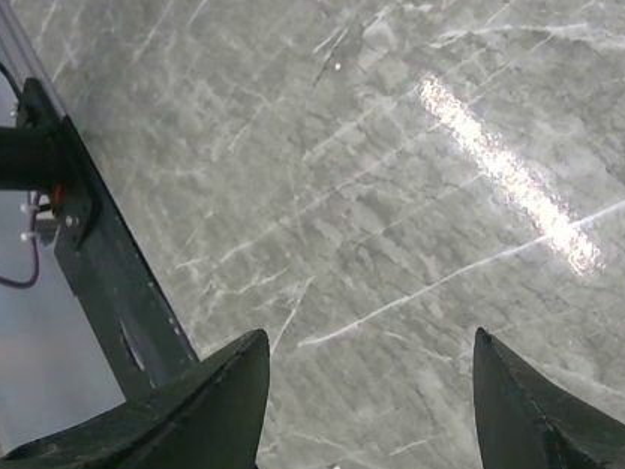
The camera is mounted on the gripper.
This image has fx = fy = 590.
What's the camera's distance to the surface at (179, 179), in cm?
Approx. 48.0 centimeters.

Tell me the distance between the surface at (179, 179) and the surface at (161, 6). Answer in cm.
Approx. 13.5 centimeters.

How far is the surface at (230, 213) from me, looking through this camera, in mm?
Approx. 432 millimeters.

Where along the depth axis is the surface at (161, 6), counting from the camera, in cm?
Approx. 48.7 centimeters.

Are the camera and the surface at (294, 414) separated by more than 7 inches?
Yes.

